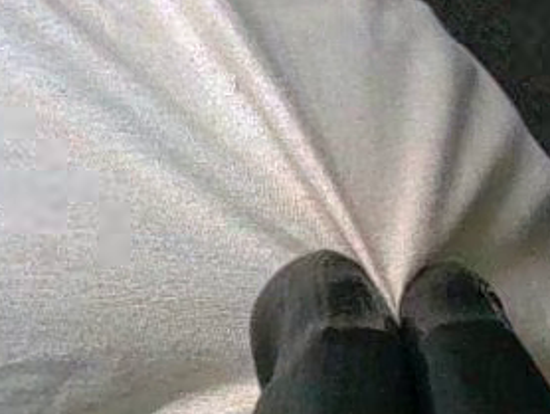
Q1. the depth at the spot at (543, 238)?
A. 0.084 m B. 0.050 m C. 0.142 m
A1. C

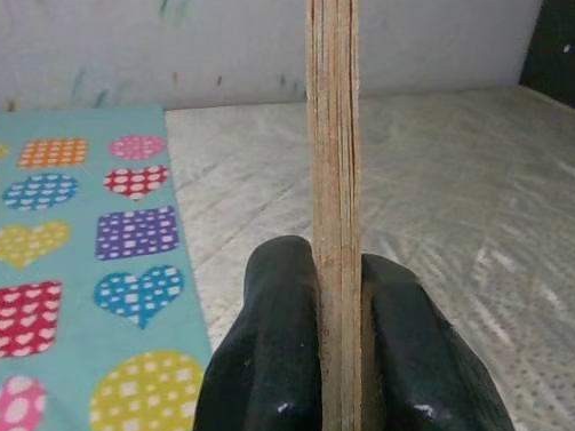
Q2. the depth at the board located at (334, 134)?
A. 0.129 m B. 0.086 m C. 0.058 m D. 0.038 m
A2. B

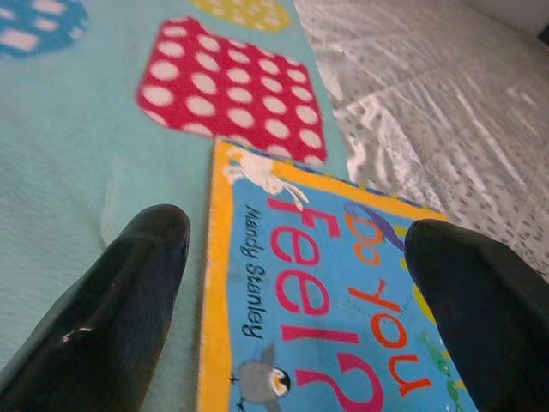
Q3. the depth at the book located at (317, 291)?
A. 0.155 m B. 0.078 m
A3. A

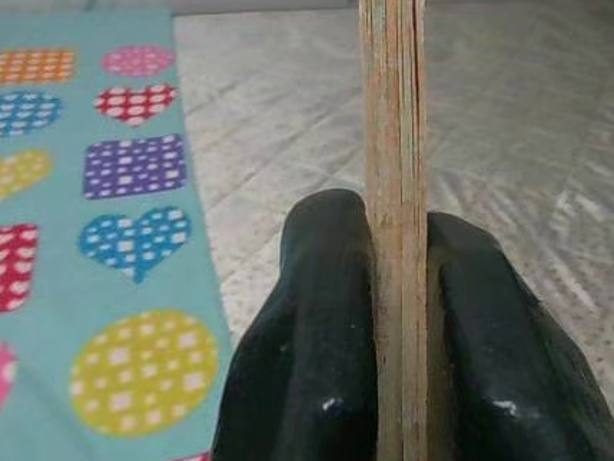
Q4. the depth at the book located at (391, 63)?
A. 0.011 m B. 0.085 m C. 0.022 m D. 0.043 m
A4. B

